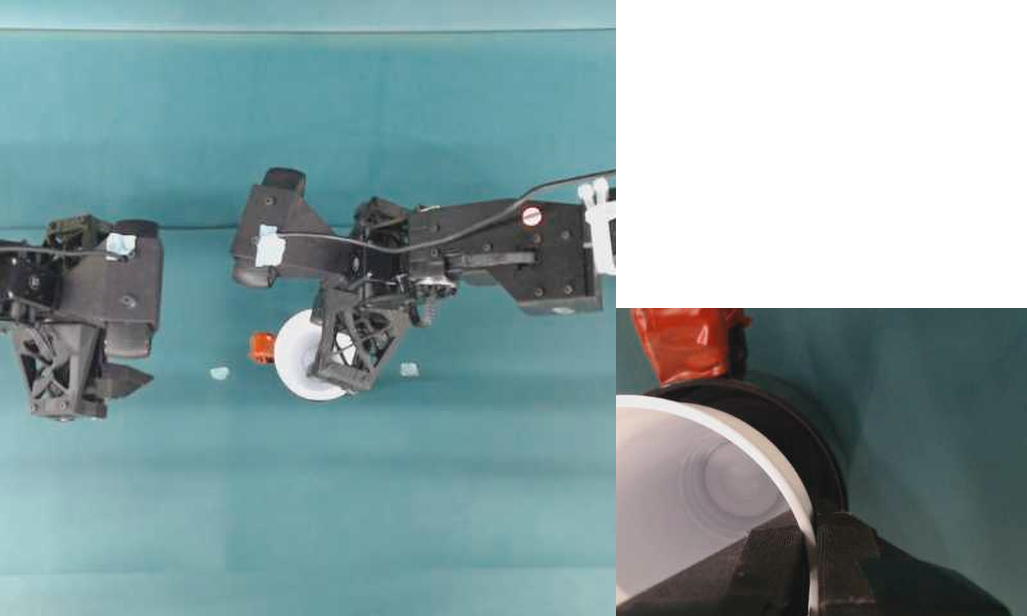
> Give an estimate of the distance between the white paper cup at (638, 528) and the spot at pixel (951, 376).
Approximately 12.1 centimetres.
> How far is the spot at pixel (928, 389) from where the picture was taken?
Approximately 23.3 centimetres.
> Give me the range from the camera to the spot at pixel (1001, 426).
Approximately 23.4 centimetres.
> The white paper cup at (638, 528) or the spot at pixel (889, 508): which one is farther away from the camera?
The spot at pixel (889, 508).
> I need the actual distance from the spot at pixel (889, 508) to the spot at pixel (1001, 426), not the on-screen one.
Approximately 5.0 centimetres.
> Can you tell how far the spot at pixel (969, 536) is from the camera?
Approximately 24.2 centimetres.
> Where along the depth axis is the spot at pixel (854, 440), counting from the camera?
Approximately 23.7 centimetres.
